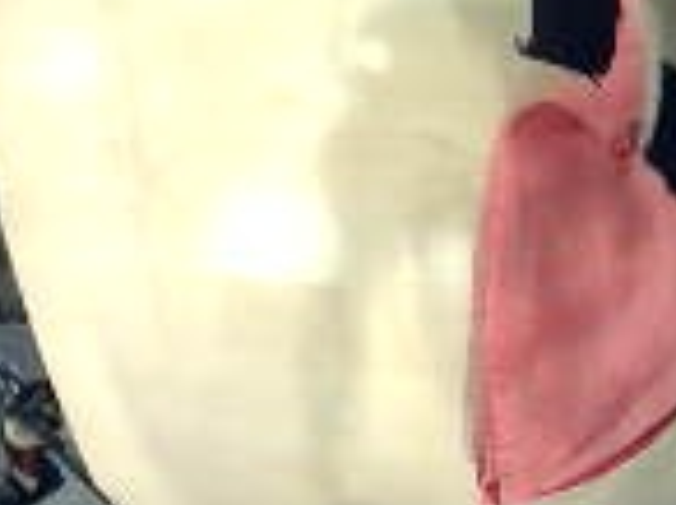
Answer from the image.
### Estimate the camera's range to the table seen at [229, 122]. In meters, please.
0.150 m.

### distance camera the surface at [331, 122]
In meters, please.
0.148 m.

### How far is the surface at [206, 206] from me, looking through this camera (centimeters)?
16.3 cm.

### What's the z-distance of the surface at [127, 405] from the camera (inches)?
8.3 in.

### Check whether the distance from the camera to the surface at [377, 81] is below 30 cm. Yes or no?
Yes.

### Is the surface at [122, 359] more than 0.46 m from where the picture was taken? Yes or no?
No.

